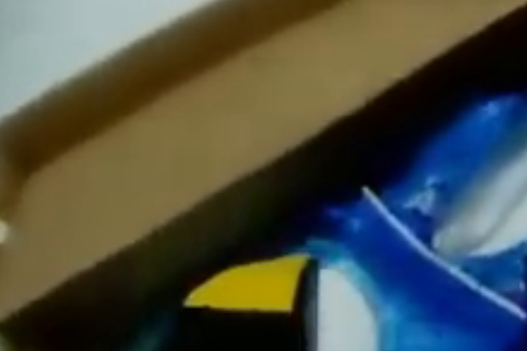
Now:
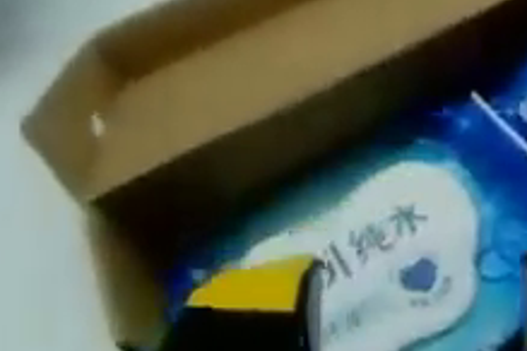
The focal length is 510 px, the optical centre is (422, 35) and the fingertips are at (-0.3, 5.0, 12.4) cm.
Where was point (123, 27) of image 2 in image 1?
[23, 116]
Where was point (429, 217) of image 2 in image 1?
[326, 326]
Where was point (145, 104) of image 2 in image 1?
[47, 202]
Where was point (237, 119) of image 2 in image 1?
[136, 223]
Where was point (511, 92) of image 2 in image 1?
[407, 183]
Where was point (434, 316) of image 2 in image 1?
out of view
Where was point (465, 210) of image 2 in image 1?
[363, 316]
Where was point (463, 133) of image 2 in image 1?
[356, 233]
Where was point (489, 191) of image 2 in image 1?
[389, 293]
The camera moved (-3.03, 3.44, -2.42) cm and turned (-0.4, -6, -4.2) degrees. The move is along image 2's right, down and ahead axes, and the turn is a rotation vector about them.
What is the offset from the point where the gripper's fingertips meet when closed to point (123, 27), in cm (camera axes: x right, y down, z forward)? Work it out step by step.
Match in image 1: (23, 116)
Lens distortion: too large to triangulate
Depth by eye ≈ 28.5 cm
Right of the camera ≈ -19.1 cm
Down from the camera ≈ -0.5 cm
Offset = (right, down, depth) - fingertips = (-19.1, -0.5, 28.5) - (-0.3, 5.0, 12.4) = (-18.8, -5.5, 16.1) cm
Between the fingers? no
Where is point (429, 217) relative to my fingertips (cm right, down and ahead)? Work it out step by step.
Match in image 1: (326, 326)
Lens distortion: too large to triangulate
Depth by eye ≈ 20.1 cm
Right of the camera ≈ 0.3 cm
Down from the camera ≈ 7.5 cm
Offset = (right, down, depth) - fingertips = (0.3, 7.5, 20.1) - (-0.3, 5.0, 12.4) = (0.6, 2.5, 7.7) cm
Between the fingers? no
